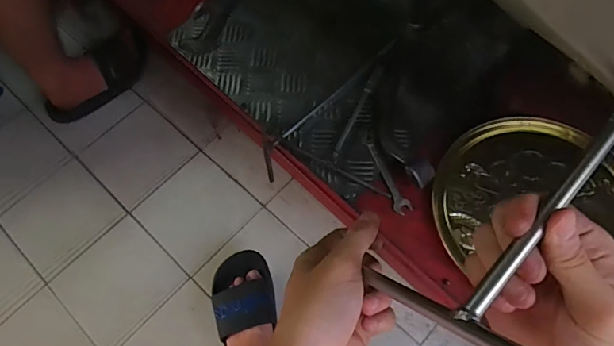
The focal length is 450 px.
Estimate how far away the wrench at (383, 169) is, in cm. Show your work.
Edges: (363, 136), (404, 212)
True size across the line of sight ~ 11.6 cm
Size in the image = sqrt((404 - 363)**2 + (212 - 136)**2) = 86 px
Depth = focal length * true size / size in the image = 450 * 11.6 / 86 = 60.7 cm
